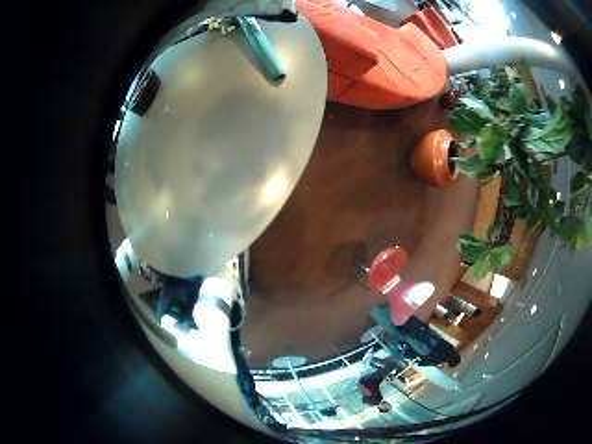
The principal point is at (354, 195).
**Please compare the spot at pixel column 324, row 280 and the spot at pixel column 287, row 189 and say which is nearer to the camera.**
The spot at pixel column 287, row 189 is nearer.

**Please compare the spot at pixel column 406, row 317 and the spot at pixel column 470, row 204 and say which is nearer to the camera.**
The spot at pixel column 406, row 317 is nearer.

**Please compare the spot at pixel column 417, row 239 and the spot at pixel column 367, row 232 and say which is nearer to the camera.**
The spot at pixel column 367, row 232 is nearer.

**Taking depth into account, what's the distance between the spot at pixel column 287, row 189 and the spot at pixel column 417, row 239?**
Around 2.2 metres.

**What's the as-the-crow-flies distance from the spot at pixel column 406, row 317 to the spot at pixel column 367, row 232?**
Roughly 0.9 metres in a straight line.

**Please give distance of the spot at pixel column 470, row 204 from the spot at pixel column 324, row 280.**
That's roughly 4.7 metres.

